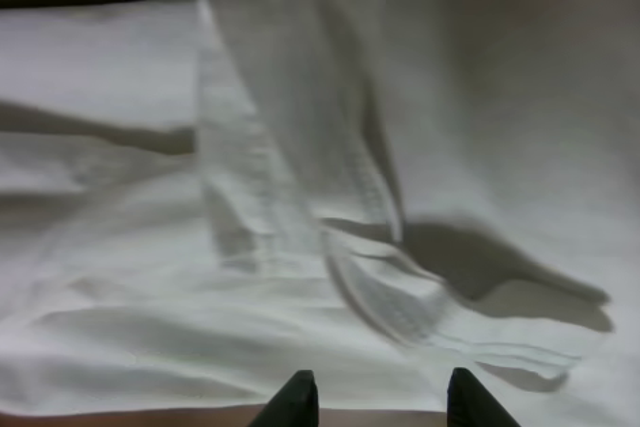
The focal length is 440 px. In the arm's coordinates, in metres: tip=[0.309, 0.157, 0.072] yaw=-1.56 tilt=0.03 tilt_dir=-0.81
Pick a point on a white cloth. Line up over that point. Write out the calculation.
White cloth: at (477, 165)
Where the gripper would land: (379, 281)
Offset right in the image ≈ 0.032 m
Offset up in the image ≈ 0.035 m
Image right, in the arm's axes = (cos(yaw), sin(yaw)) = (cos(-1.56), sin(-1.56)) = (0.011, -1.000)
Image up, in the arm's axes = (-sin(yaw), cos(yaw)) = (1.000, 0.011)
Move = offset right * image right + offset up * image up = 0.032 * (0.011, -1.000) + 0.035 * (1.000, 0.011) = (0.035, -0.032) m
Goal = tip + move = (0.309, 0.157) + (0.035, -0.032) = (0.344, 0.125) m
Length of the move = sqrt(0.035^2 + (-0.032)^2) = 0.047 m
Lined up already (within 0.02 m)? 0.047 >= 0.02, so no
